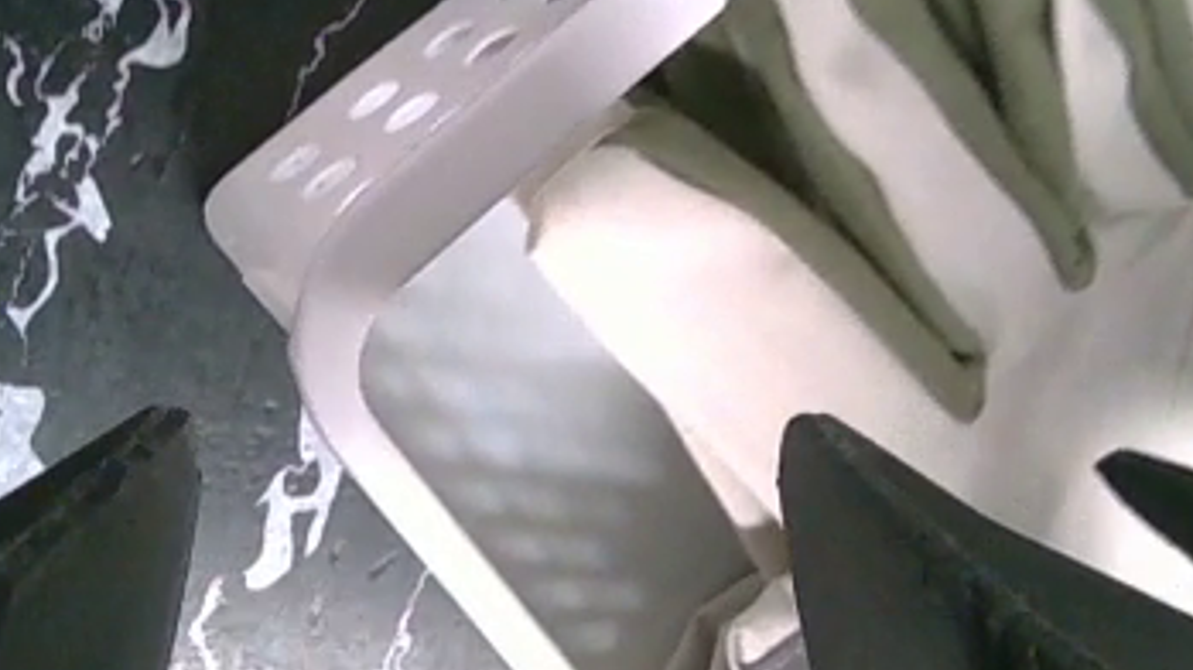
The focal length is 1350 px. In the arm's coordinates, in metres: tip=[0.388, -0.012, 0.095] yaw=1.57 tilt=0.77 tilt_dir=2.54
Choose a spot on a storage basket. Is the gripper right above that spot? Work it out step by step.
Storage basket: pixel (507, 449)
Spot straight below the gripper: (250, 273)
Gap right in the image ≈ 0.047 m
Gap up in the image ≈ -0.039 m
Image right, in the arm's axes = (cos(yaw), sin(yaw)) = (cos(1.57), sin(1.57)) = (0.001, 1.000)
Image up, in the arm's axes = (-sin(yaw), cos(yaw)) = (-1.000, 0.001)
Move = gap right × image right + gap up × image up = 0.047 × (0.001, 1.000) + (-0.039) × (-1.000, 0.001) = (0.039, 0.047) m
New position = tip + move = (0.388, -0.012) + (0.039, 0.047) = (0.427, 0.035) m
Distance to move = √(0.039² + 0.047²) = 0.061 m
Lined up (within 0.02 m)? 0.061 ≥ 0.02, so no
